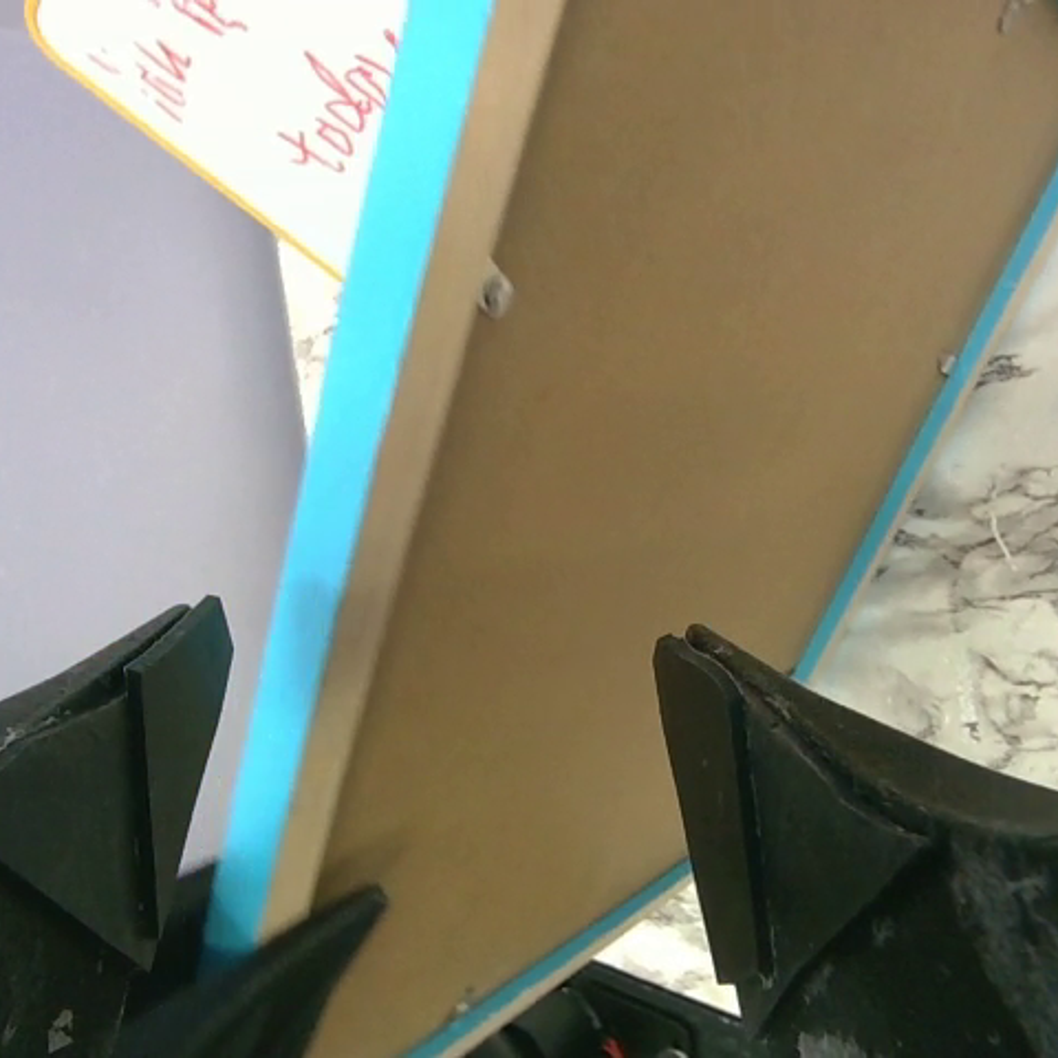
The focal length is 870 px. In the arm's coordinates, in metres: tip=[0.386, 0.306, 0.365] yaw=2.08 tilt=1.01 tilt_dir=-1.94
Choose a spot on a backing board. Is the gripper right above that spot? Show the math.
Backing board: at (757, 214)
Going straight down, the gripper lands at: (1013, 486)
Error right in the image ≈ -0.008 m
Error up in the image ≈ 0.088 m
Image right, in the arm's axes = (cos(yaw), sin(yaw)) = (cos(2.08), sin(2.08)) = (-0.487, 0.873)
Image up, in the arm's axes = (-sin(yaw), cos(yaw)) = (-0.873, -0.487)
Move = error right * image right + error up * image up = -0.008 * (-0.487, 0.873) + 0.088 * (-0.873, -0.487) = (-0.073, -0.050) m
Target = tip + move = (0.386, 0.306) + (-0.073, -0.050) = (0.313, 0.256) m
Length of the move = sqrt((-0.073)^2 + (-0.050)^2) = 0.088 m
Lined up (within 0.02 m)? 0.088 >= 0.02, so no
